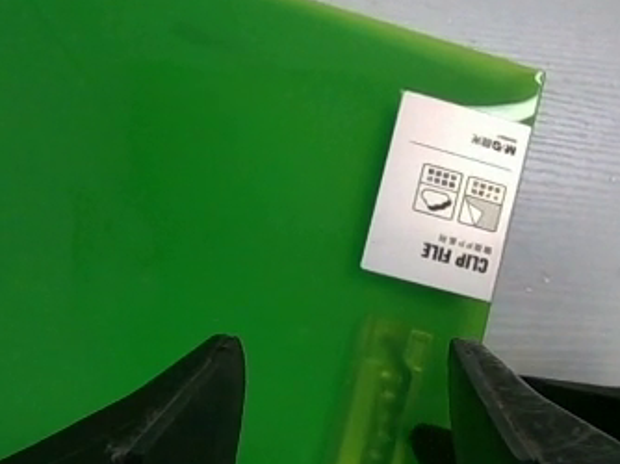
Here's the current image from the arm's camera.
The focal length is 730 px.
how far till the fingertips are even with the white label
Answer in a sentence.
Along the tool axis, the white label sits beyond the tool tip by 13.5 centimetres.
L/R offset to the white label from the tips? Answer in a sentence.
The lateral shift required before the jaws line up with the white label is 3.9 centimetres to the right.
